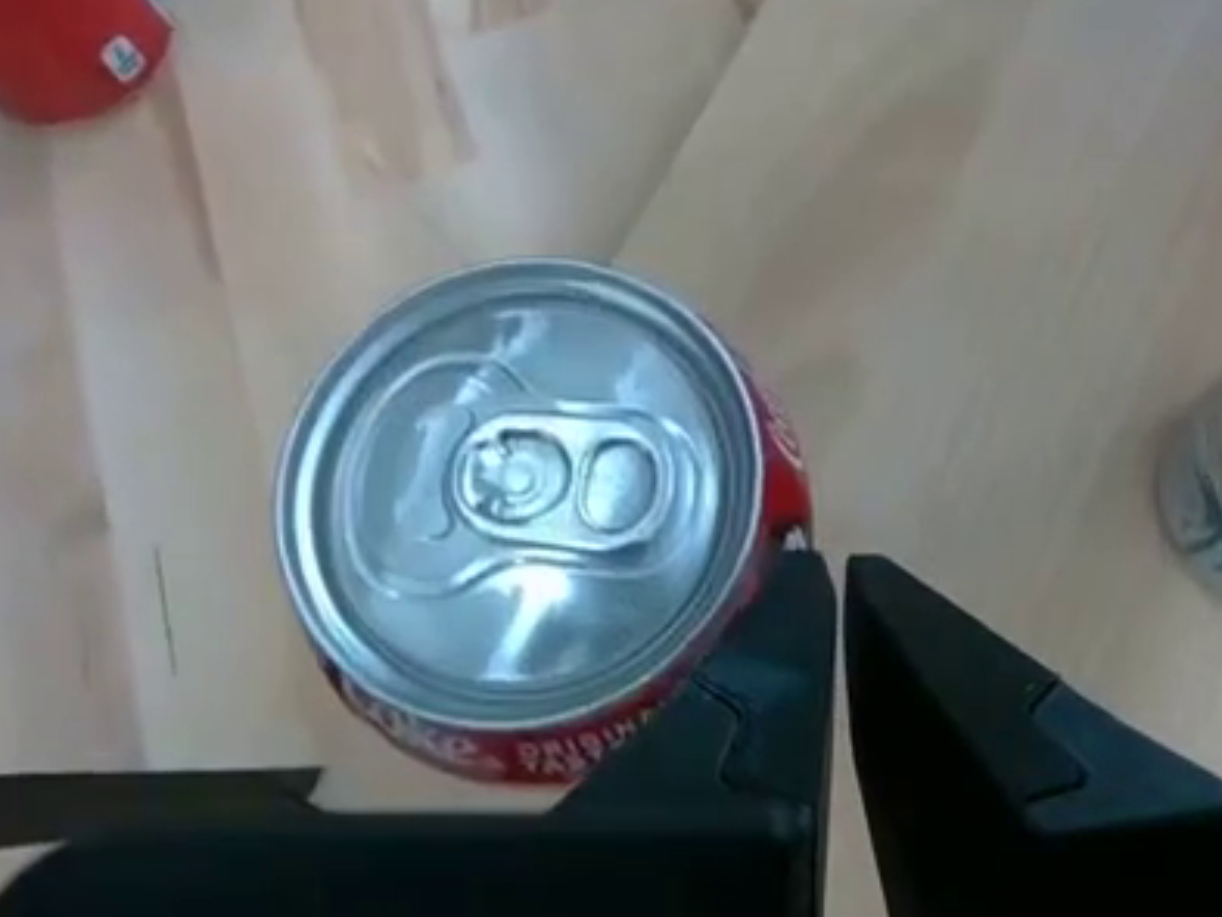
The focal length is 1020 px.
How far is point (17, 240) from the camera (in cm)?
32.0
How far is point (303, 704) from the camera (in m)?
0.27
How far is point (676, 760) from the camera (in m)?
0.06
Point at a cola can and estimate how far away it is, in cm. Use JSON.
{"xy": [548, 505], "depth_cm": 11.2}
